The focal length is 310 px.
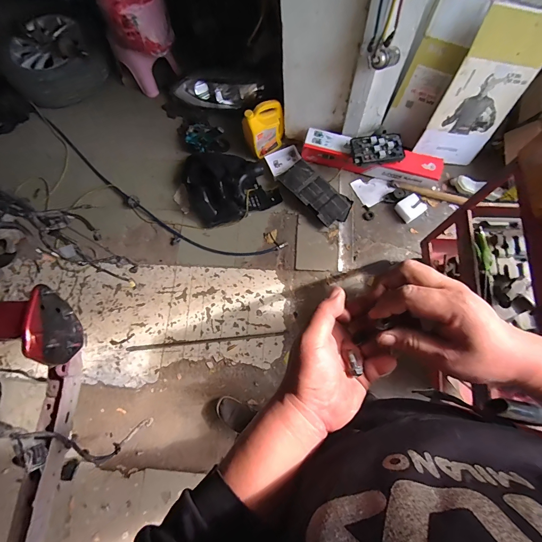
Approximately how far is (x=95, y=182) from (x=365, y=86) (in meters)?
1.443

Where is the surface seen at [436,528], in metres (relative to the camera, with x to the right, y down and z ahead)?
(0.098, 0.153, 0.186)

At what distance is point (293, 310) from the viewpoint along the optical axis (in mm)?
1489

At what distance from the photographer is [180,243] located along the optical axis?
1597 mm

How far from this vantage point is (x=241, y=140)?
1877mm

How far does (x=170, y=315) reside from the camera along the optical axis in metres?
1.504

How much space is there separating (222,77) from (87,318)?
143.4cm

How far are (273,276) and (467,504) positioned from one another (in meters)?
1.331

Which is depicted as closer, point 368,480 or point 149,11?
point 368,480

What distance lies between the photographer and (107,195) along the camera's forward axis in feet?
5.530

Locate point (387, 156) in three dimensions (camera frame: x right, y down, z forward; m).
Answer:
(0.553, -0.543, 1.485)

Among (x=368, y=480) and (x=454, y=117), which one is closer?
(x=368, y=480)

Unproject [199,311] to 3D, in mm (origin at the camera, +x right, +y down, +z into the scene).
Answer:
(-342, 195, 1498)

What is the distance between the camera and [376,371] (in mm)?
343

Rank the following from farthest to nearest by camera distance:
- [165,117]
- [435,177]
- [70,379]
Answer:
[165,117]
[435,177]
[70,379]

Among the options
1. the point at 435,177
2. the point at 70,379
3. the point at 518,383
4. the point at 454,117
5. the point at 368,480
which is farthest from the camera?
the point at 435,177

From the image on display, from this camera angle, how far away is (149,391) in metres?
1.409

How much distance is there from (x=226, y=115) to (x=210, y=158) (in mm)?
502

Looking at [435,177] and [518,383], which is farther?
[435,177]

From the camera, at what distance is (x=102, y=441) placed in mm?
1356

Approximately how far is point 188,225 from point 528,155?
1358 millimetres

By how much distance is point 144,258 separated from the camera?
158.2 centimetres

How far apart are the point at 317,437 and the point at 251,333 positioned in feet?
3.805
